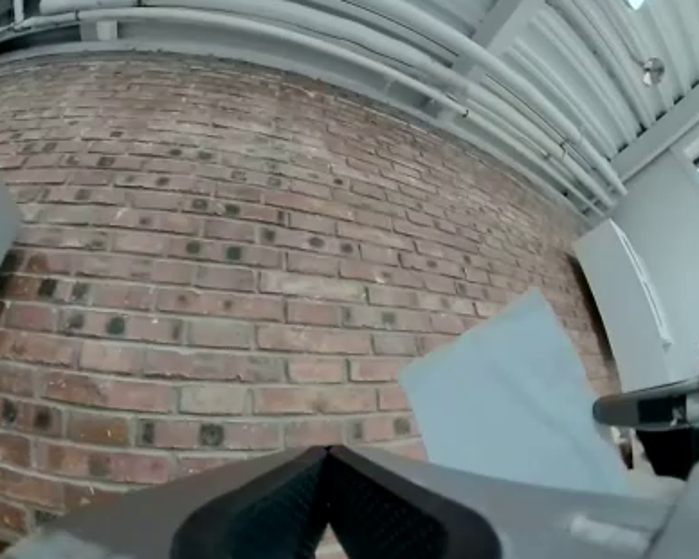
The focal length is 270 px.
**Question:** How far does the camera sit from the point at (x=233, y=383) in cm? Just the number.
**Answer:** 41.0

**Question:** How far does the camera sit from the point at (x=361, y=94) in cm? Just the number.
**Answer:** 118.5

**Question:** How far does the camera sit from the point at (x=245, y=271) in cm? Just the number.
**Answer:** 51.9

